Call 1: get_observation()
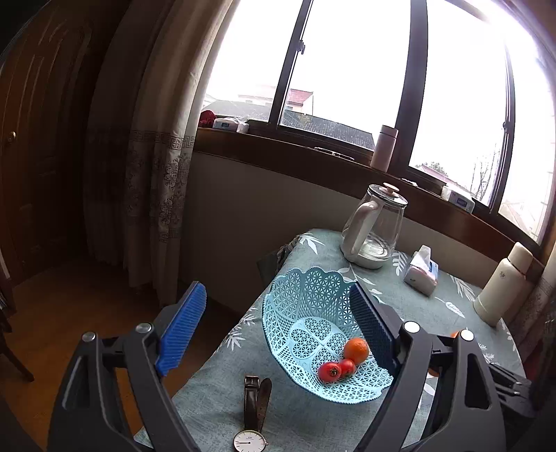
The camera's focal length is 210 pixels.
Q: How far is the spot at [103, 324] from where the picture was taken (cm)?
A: 75
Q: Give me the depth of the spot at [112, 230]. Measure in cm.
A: 103
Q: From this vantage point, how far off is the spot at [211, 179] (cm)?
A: 86
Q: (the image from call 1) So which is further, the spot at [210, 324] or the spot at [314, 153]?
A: spot at [210, 324]
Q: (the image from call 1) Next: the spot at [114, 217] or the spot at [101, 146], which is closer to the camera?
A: spot at [101, 146]
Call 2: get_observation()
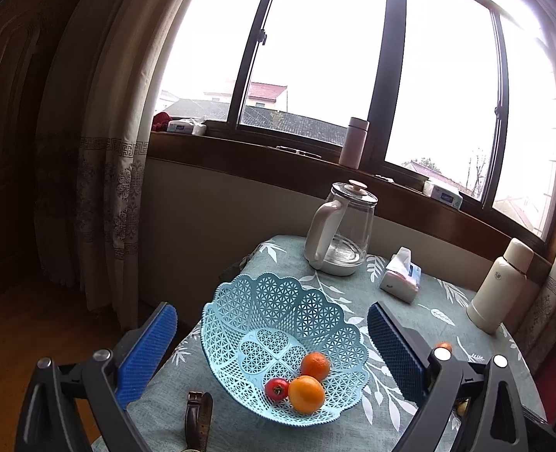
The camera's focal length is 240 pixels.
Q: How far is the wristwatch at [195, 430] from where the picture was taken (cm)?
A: 15
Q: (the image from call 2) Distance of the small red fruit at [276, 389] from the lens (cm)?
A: 21
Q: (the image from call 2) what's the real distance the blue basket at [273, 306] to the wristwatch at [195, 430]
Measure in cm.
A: 21
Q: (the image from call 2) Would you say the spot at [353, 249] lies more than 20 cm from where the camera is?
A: yes
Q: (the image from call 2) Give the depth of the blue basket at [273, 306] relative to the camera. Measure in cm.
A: 34
